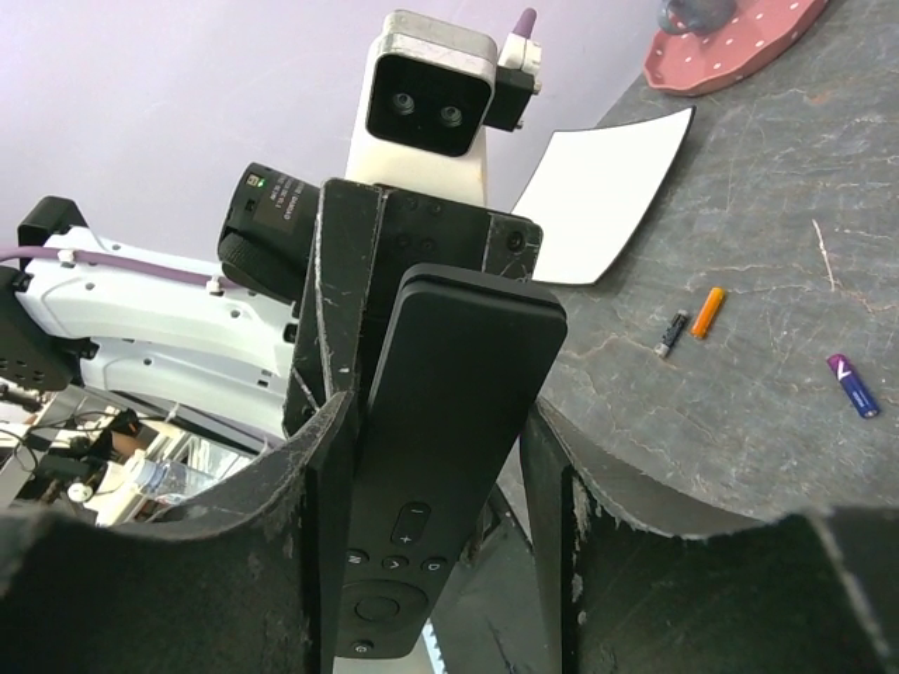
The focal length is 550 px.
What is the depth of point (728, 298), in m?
0.430
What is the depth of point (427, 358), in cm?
12.3
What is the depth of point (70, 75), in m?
0.562
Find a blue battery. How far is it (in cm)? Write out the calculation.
Pixel: (863, 400)
Opposite edges: (834, 355), (872, 416)
Size in pixels = √((872 - 834)² + (416 - 355)²) = 72 px
Actual size ≈ 4.2 cm
Distance = focal length · actual size / size in pixels = 550 · 4.2 / 72 = 32.1 cm
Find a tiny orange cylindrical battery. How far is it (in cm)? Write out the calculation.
Pixel: (717, 295)
Opposite edges: (695, 337), (720, 288)
Size in pixels = √((720 - 695)² + (337 - 288)²) = 55 px
Actual size ≈ 4.4 cm
Distance = focal length · actual size / size in pixels = 550 · 4.4 / 55 = 44.0 cm
